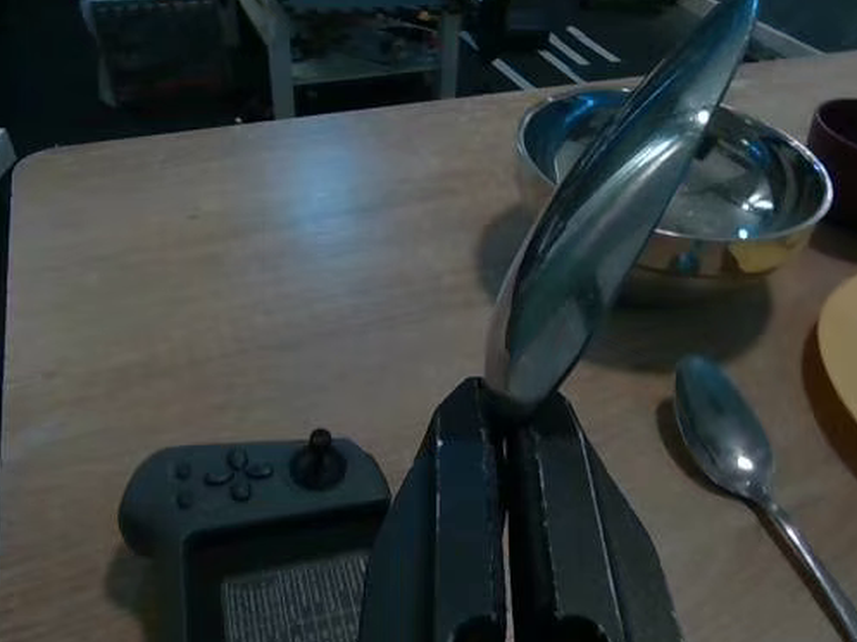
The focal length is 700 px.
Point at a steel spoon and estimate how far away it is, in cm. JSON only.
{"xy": [618, 187], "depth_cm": 8.0}
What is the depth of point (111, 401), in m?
0.313
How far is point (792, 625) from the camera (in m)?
0.251
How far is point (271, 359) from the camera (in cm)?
33.6
